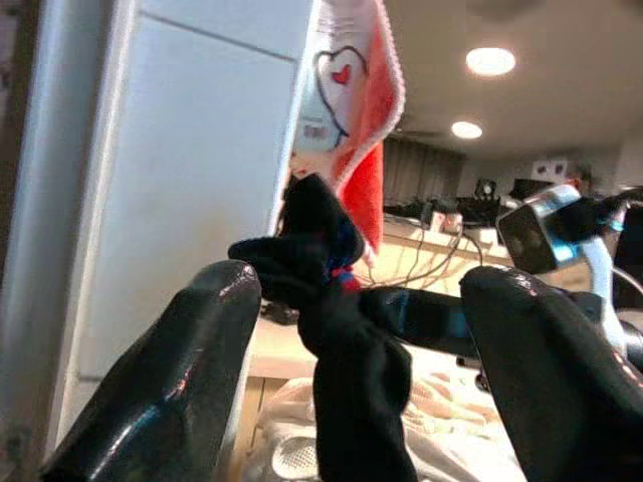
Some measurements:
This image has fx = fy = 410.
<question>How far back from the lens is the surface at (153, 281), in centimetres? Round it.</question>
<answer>Depth: 33 cm.</answer>
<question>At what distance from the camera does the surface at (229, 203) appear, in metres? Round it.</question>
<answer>That's 0.34 m.</answer>
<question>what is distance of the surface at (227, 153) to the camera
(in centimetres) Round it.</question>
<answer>The surface at (227, 153) sits about 33 cm away.</answer>
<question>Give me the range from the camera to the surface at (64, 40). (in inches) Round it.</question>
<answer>It's about 11 in away.</answer>
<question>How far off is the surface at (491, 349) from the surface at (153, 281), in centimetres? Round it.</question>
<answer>approx 30 cm</answer>
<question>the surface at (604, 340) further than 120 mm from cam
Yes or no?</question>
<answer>no</answer>
